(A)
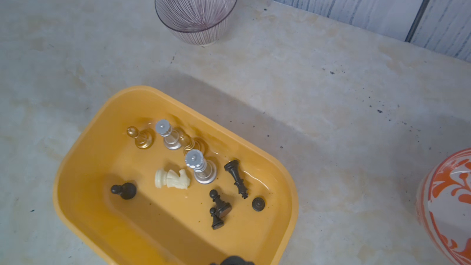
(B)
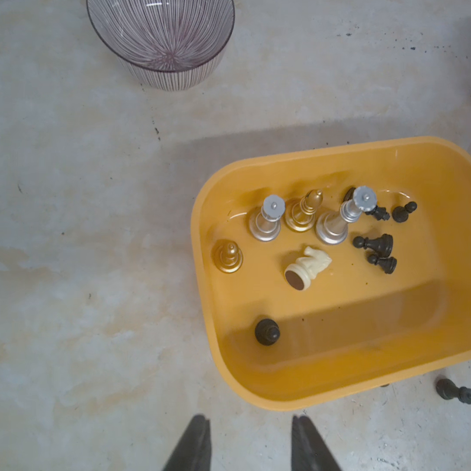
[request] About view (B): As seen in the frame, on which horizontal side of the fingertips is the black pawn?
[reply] right
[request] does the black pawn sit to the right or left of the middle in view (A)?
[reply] left
